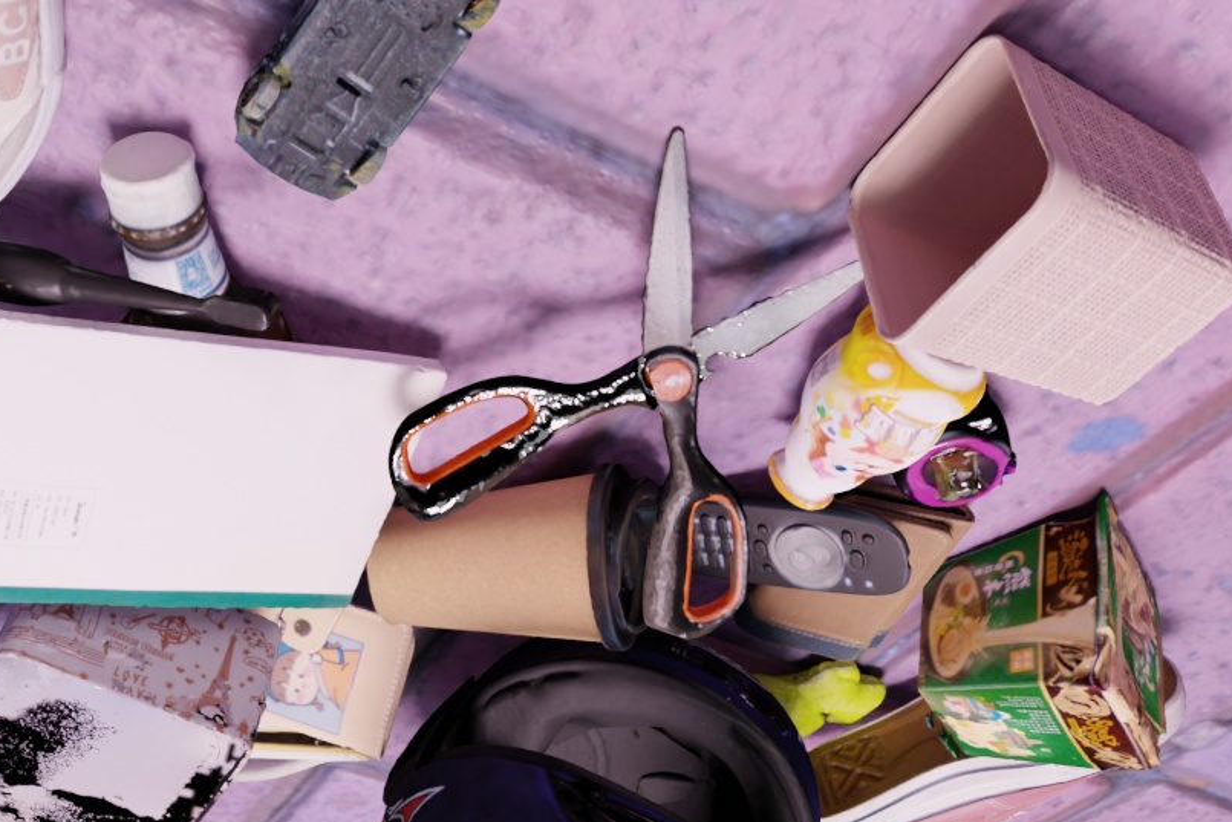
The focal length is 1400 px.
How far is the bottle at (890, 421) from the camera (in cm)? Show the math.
Edges: (923, 353), (790, 502)
True span parallel to the image plane ≈ 8.9 cm
Span in pixels = √((923 − 790)² + (502 − 353)²) = 200 px
Distance from the camera = focal length × true span / span in pixels = 1400 × 8.9 / 200 = 62.3 cm
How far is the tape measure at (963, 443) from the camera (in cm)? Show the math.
Edges: (907, 496), (1001, 411)
True span parallel to the image plane ≈ 6.0 cm
Span in pixels = √((1001 − 907)² + (496 − 411)²) = 127 px
Distance from the camera = focal length × true span / span in pixels = 1400 × 6.0 / 127 = 66.1 cm
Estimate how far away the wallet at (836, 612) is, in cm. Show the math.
Edges: (739, 621), (973, 517)
True span parallel to the image plane ≈ 13.7 cm
Span in pixels = √((973 − 739)² + (621 − 517)²) = 256 px
Distance from the camera = focal length × true span / span in pixels = 1400 × 13.7 / 256 = 74.9 cm
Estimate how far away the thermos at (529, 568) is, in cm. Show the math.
Edges: (374, 544), (643, 574)
True span parallel to the image plane ≈ 13.6 cm
Span in pixels = √((643 − 374)² + (574 − 544)²) = 271 px
Distance from the camera = focal length × true span / span in pixels = 1400 × 13.6 / 271 = 70.3 cm
